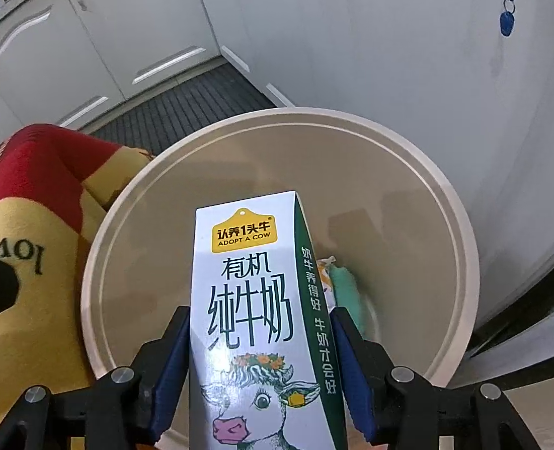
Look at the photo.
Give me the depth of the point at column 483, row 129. 25.3 cm
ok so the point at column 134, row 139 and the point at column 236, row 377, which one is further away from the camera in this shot the point at column 134, row 139
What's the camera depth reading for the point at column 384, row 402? 6.9 cm
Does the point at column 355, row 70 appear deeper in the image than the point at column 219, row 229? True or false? true
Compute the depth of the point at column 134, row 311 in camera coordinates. 22.8 cm
